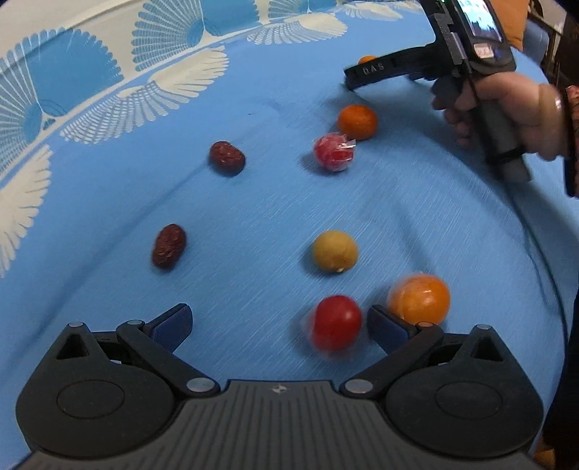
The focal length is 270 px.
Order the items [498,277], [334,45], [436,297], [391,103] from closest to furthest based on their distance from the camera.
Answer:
[436,297] < [498,277] < [391,103] < [334,45]

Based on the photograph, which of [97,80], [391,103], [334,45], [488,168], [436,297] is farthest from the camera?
[334,45]

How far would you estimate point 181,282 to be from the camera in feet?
0.536

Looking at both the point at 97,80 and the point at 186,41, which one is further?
the point at 186,41

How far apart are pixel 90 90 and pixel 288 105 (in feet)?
0.987

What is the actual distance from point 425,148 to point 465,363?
0.681 ft

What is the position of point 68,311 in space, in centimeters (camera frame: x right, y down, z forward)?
(-16.5, 5.4, 15.5)

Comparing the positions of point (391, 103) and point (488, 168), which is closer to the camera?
point (488, 168)

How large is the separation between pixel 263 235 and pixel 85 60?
378mm

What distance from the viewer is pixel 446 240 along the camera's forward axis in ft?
0.535

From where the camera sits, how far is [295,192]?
0.194 m

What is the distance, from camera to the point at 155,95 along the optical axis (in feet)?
0.942

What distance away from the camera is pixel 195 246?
17.6 cm

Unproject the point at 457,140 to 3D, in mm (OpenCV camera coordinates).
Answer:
(173, -100, 210)

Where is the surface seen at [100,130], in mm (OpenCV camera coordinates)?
(-227, -139, 260)

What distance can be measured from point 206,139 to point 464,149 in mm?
251

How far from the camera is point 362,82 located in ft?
0.710

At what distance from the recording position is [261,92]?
10.44 inches

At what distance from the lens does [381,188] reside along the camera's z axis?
190 mm

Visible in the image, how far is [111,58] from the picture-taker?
10.61 inches

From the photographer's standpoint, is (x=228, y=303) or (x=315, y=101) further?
(x=315, y=101)

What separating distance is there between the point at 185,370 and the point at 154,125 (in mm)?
272

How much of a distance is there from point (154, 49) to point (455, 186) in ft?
1.483
